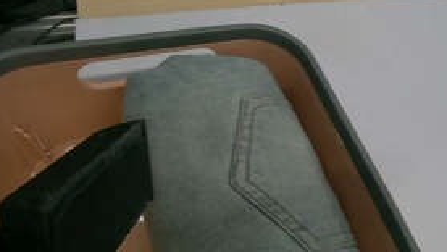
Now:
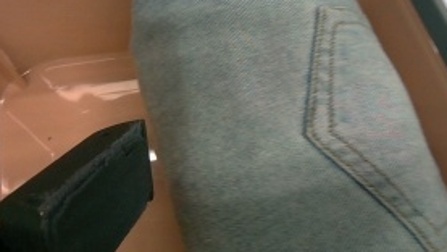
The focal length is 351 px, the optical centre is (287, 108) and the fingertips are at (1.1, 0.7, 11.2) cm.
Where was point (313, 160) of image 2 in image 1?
[234, 198]
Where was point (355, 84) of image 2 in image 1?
[267, 147]
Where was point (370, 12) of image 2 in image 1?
[289, 93]
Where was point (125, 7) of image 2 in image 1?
[118, 105]
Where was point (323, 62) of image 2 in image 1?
[244, 134]
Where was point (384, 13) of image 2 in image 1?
[299, 93]
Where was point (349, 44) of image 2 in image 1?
[265, 120]
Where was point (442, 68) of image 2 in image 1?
[335, 131]
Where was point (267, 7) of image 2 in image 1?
[206, 102]
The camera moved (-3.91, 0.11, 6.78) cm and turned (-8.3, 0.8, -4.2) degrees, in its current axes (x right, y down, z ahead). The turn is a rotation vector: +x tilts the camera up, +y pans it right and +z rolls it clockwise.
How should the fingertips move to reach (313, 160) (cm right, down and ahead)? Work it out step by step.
Same point in image 1: (234, 198)
Lens distortion: small
Corrected for the turn = (234, 198) rotated by (8.3, -0.8, 4.2) degrees = (226, 141)
Parallax in x = 226 - 313 = -87 px
Pixels from centre = 226 - 287 = -61 px
Depth = (focal length * move right - pixels from centre * move ahead) / parallax = (351 * (-3.91) - (-61) * 6.78) / (-87) = (-1372.41 - (-413.58)) / (-87) = -958.83 / (-87) = 11.0 cm
Right of the camera = (x - centre x) * depth / focal length = (313 - 287) * 11.0 / 351 = 0.8 cm
Down from the camera = (y - centre y) * depth / focal length = (160 - 108) * 11.0 / 351 = 1.6 cm
From the fingertips = (right, down, depth) - fingertips = (0.8, 1.6, 11.0) - (1.1, 0.7, 11.2) = (-0.3, 0.9, -0.2) cm
Between the fingers? yes
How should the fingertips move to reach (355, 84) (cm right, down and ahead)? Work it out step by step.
Same point in image 1: (267, 147)
Lens distortion: small
Corrected for the turn = (267, 147) rotated by (8.3, -0.8, 4.2) degrees = (261, 94)
Parallax in x = 261 - 355 = -94 px
Pixels from centre = 261 - 287 = -26 px
Depth = (focal length * move right - pixels from centre * move ahead) / parallax = (351 * (-3.91) - (-26) * 6.78) / (-94) = (-1372.41 - (-176.28)) / (-94) = -1196.13 / (-94) = 12.7 cm
Right of the camera = (x - centre x) * depth / focal length = (355 - 287) * 12.7 / 351 = 2.5 cm
Down from the camera = (y - centre y) * depth / focal length = (84 - 108) * 12.7 / 351 = -0.9 cm
From the fingertips = (right, down, depth) - fingertips = (2.5, -0.9, 12.7) - (1.1, 0.7, 11.2) = (1.4, -1.6, 1.5) cm
Between the fingers? no
